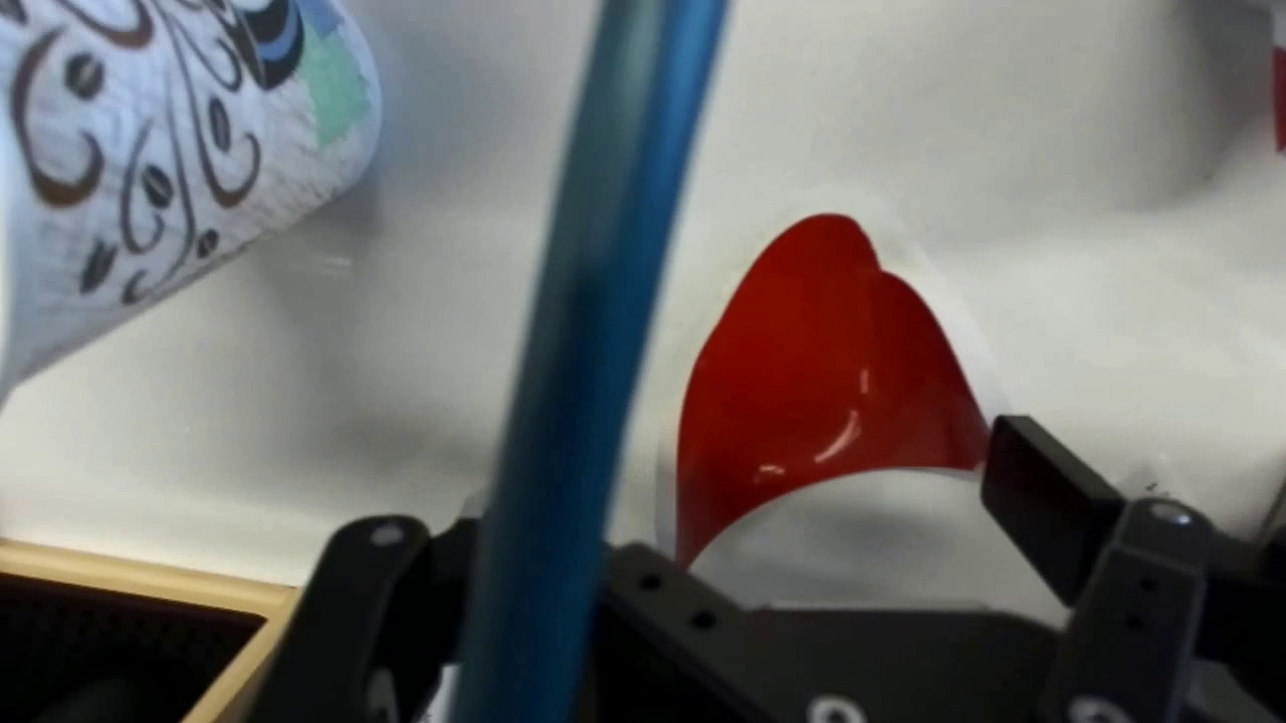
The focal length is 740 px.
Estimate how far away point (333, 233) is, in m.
0.201
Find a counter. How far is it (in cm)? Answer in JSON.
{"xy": [1105, 292], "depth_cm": 17.9}
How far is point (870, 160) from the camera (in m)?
0.175
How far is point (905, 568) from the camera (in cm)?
21.8
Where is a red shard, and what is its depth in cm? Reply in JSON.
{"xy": [814, 382], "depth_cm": 19.5}
